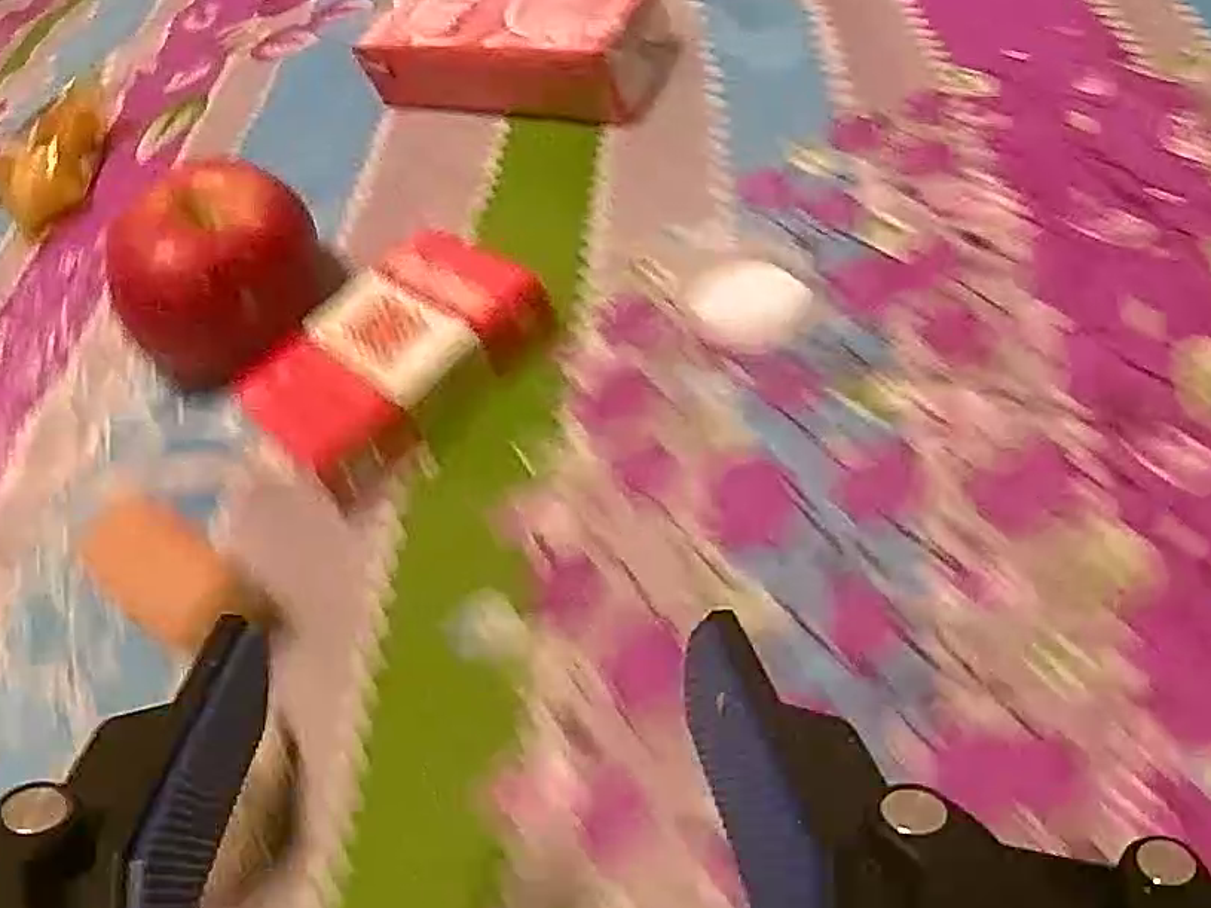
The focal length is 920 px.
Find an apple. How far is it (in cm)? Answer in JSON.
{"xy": [211, 263], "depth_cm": 29.0}
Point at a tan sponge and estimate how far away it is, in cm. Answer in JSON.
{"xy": [167, 560], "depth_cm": 22.6}
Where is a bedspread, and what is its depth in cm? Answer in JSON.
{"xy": [1147, 130], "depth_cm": 23.5}
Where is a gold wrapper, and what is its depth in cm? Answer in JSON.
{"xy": [55, 159], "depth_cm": 43.5}
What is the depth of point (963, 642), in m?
0.18
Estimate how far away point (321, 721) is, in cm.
22.0
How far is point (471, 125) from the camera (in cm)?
37.2
